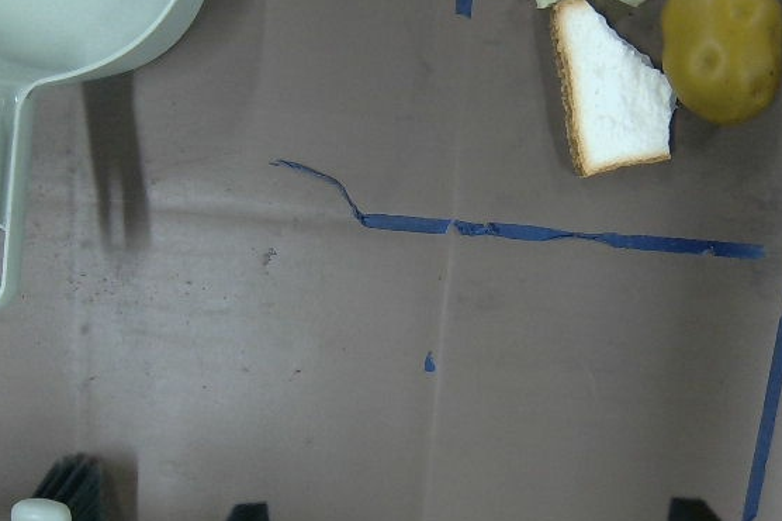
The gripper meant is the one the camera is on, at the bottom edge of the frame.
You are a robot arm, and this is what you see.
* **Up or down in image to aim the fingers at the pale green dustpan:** up
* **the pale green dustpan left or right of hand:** left
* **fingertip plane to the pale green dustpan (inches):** 11
